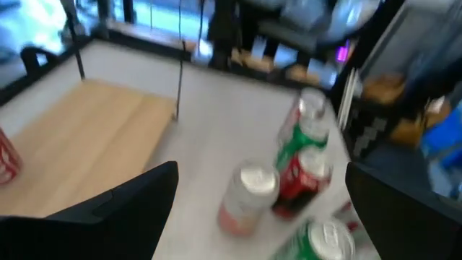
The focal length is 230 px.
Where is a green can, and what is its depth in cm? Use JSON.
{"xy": [310, 131], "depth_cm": 38.9}
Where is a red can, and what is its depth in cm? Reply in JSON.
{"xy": [10, 159], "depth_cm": 28.0}
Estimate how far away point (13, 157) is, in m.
0.285
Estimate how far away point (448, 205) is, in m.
0.064
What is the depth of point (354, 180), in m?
0.098
